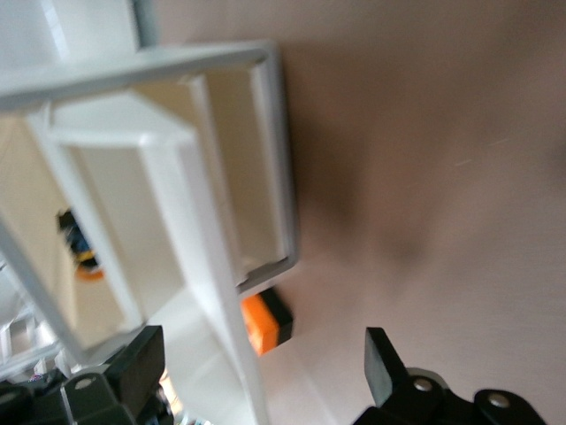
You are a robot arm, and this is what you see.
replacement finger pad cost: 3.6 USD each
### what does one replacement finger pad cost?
3.6 USD

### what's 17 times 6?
102

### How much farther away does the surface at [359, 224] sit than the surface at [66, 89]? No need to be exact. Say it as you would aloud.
Seven centimetres.

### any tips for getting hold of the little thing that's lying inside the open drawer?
Come in from the open side and keep the gripper clear of the drawer's walls and dividers before closing on it.

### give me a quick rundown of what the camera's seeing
A pale drawer or bin with white dividers sits on the left, with a small dark and orange item inside it. An orange and black block is next to it on a plain brownish surface. Black gripper fingers show along the bottom, and the picture is fairly blurry.

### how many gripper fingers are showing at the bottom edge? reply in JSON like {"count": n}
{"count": 2}

